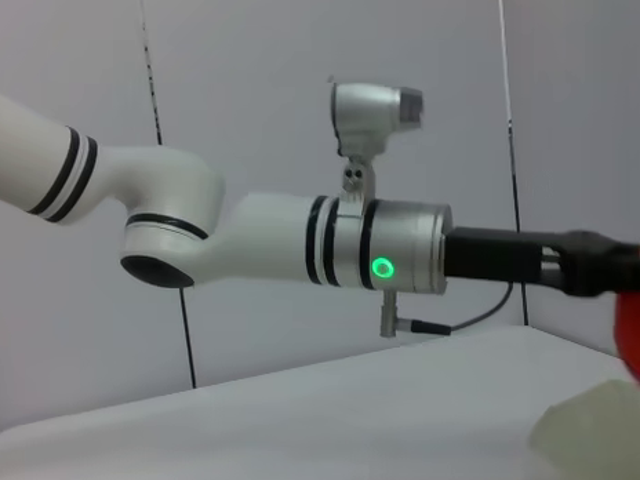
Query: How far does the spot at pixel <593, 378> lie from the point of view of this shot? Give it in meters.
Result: About 0.785 m from the camera.
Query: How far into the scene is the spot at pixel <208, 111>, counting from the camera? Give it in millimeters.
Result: About 875 mm.
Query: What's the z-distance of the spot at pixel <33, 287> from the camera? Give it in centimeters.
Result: Roughly 84.8 cm from the viewpoint.
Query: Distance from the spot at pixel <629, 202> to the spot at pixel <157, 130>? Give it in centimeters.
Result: Close to 47.1 cm.
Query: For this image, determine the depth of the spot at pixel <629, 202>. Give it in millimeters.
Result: I'd estimate 778 mm.
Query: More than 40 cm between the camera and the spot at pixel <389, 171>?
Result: yes
